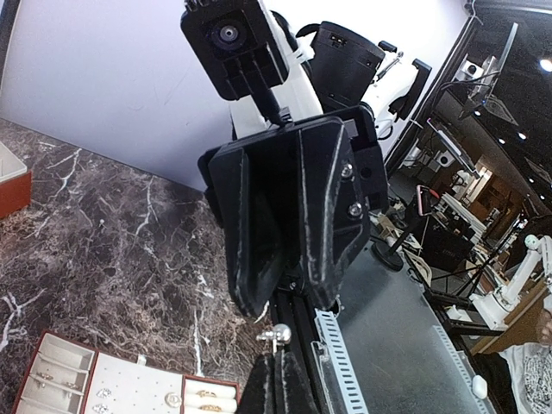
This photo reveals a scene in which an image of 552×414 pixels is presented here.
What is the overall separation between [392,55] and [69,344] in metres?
0.54

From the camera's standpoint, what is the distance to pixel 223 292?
1.376 feet

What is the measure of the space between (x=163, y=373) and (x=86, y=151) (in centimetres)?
48.6

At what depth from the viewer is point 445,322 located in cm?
63.3

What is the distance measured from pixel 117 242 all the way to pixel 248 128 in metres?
0.32

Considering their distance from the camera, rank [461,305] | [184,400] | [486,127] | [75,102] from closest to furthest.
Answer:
[184,400], [75,102], [461,305], [486,127]

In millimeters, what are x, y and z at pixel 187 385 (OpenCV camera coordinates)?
(-82, 179, 253)

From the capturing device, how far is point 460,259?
3.24 meters

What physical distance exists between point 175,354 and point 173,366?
0.055 ft

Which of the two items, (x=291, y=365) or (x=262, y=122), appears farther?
(x=262, y=122)

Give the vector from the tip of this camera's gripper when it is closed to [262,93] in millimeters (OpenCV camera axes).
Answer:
(-6, -108, 41)

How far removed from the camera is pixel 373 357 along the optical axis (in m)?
0.44

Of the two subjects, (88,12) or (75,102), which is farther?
(75,102)

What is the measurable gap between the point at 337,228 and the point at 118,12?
626 mm

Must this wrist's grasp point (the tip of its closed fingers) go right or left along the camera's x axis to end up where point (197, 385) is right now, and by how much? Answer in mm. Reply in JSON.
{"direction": "left", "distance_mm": 76}

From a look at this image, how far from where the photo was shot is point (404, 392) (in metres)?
0.39

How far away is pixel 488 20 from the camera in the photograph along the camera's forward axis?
0.48m

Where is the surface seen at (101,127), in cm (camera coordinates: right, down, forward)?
(-38.2, -18.4, 58.3)

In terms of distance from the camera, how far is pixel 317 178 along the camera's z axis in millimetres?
112

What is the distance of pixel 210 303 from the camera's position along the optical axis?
38.9 centimetres

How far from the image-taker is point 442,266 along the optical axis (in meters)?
3.24

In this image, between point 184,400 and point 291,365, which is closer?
point 291,365

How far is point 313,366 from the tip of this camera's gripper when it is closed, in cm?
33.1

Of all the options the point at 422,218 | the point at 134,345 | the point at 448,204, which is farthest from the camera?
the point at 448,204

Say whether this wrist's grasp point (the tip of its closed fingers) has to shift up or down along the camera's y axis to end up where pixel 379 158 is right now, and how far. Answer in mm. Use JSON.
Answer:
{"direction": "up", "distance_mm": 80}

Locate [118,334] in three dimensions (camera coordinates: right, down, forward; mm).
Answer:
(-168, 141, 281)

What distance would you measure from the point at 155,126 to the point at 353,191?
0.57 m
